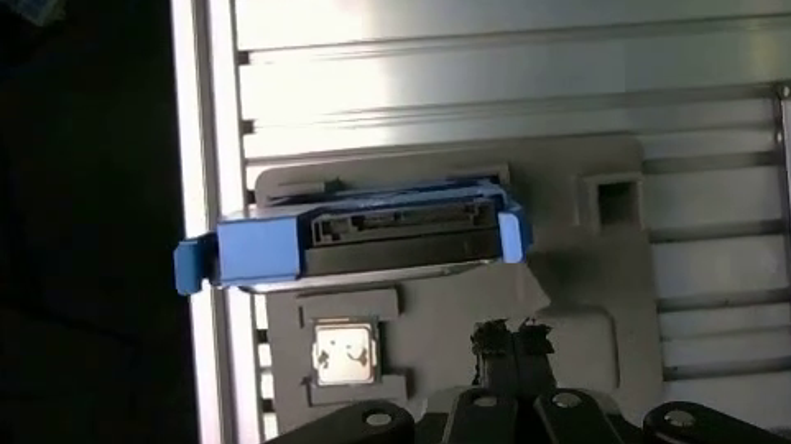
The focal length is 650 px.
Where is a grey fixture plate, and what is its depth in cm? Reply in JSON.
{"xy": [599, 268], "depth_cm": 36.5}
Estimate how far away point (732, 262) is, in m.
0.37
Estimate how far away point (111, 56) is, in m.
1.16
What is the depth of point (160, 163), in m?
1.16
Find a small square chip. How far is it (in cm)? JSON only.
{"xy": [346, 351], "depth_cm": 34.7}
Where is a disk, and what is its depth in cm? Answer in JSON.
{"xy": [385, 237], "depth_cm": 21.6}
